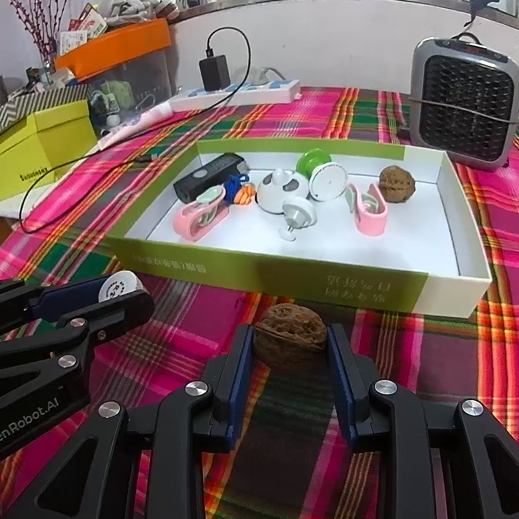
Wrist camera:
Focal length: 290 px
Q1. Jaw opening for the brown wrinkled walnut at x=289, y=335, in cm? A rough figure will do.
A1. 3 cm, roughly.

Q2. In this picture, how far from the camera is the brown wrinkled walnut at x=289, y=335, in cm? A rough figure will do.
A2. Looks like 11 cm.

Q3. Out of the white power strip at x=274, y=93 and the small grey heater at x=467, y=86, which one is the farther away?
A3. The farther one is the white power strip.

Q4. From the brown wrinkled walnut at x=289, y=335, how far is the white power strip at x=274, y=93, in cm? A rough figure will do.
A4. Just about 43 cm.

